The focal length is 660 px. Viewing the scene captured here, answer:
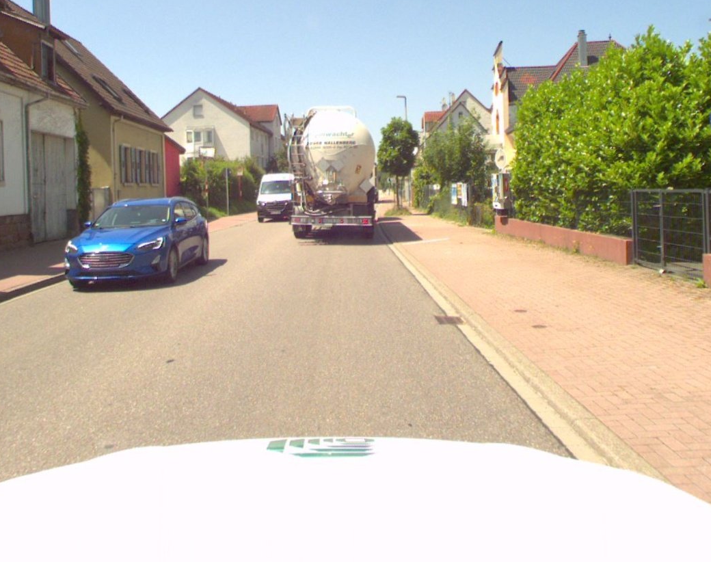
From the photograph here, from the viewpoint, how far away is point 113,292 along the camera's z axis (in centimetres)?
1065

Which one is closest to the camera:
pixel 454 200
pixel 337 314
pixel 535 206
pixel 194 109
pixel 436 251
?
pixel 337 314

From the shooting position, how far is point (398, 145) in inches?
1356

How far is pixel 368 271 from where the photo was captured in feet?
41.1

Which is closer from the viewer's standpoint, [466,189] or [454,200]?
[466,189]

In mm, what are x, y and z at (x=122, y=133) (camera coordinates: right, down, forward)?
(-9946, -6153, 26931)

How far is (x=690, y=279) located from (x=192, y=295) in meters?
7.06

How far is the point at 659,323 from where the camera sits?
713 centimetres

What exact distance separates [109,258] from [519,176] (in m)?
10.7

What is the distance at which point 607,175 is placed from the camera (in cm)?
1201

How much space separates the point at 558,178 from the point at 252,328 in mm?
9334

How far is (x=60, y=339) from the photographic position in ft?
23.4

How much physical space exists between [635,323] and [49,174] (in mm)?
18712

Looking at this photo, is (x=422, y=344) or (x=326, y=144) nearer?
(x=422, y=344)

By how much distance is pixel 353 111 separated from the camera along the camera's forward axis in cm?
1830

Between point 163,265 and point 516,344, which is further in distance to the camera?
point 163,265

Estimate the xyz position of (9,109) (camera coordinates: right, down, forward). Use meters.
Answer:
(-9.44, -4.59, 16.97)

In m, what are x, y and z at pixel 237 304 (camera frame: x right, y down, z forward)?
(-1.62, 0.29, 9.00)

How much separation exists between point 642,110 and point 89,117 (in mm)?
21017

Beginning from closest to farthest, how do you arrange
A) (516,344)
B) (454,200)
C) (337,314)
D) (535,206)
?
(516,344) → (337,314) → (535,206) → (454,200)

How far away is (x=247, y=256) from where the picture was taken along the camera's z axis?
15718 mm

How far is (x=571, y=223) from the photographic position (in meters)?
14.4

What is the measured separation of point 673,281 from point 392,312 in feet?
13.6
